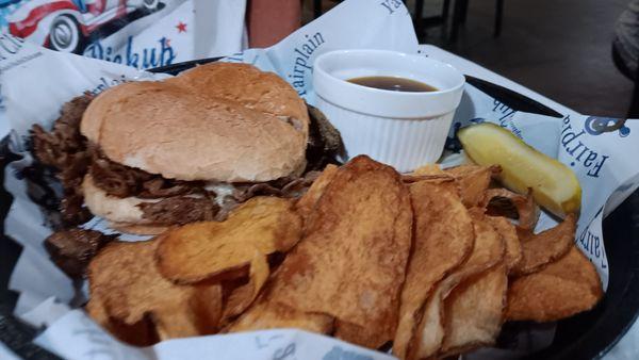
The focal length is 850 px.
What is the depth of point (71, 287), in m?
0.350
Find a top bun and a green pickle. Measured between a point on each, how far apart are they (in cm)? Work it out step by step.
Top bun: pixel (203, 125), depth ≈ 39.4 cm
Green pickle: pixel (523, 167), depth ≈ 41.2 cm
Gap across the image ≈ 15.3 cm
Depth gap = 41.2 - 39.4 = 1.8 cm
Total distance = √(gap across the image² + depth gap²) = √(15.3² + 1.8²) = 15.4 cm
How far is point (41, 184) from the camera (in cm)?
39.3
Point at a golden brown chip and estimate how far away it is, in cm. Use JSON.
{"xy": [353, 251], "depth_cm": 32.6}
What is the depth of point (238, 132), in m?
0.397
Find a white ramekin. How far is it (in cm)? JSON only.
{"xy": [388, 110], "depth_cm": 43.0}
